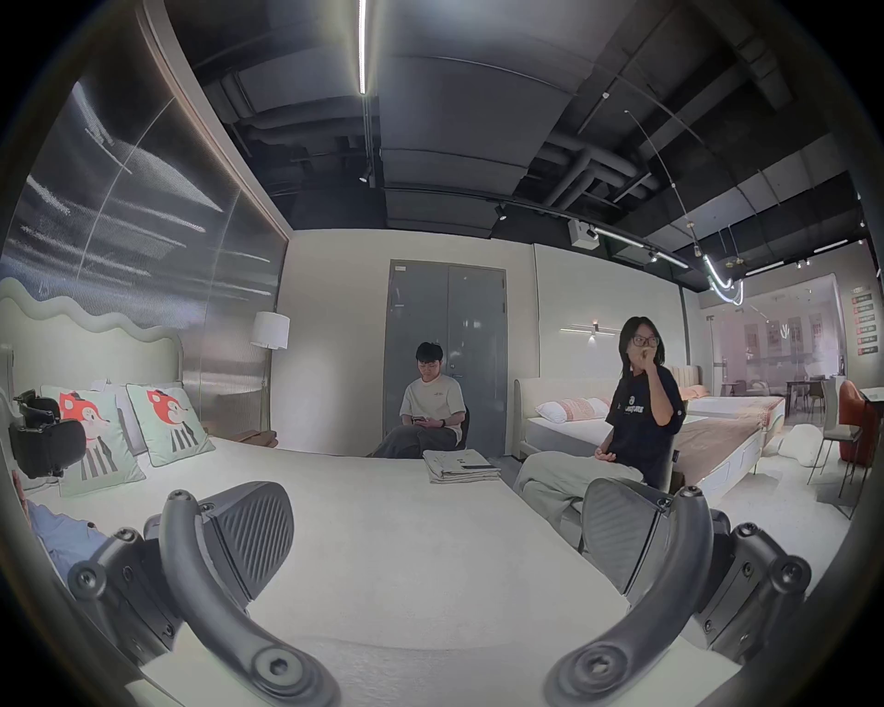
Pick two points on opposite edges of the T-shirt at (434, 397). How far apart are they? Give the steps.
Actual size ≈ 46.0 cm
Edge pixels: (402, 403), (462, 393)
Size in pixels = √((462 - 402)² + (403 - 393)²) = 61 px
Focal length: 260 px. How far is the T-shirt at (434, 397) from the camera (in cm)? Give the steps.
Distance = focal length × actual size / size in pixels = 260 × 46.0 / 61 = 196.1 cm
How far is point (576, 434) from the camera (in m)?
1.88
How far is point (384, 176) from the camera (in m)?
2.07
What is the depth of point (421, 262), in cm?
303.3
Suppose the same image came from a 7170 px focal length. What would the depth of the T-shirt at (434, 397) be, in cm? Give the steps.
Distance = focal length × actual size / size in pixels = 7170 × 46.0 / 61 = 5406.9 cm
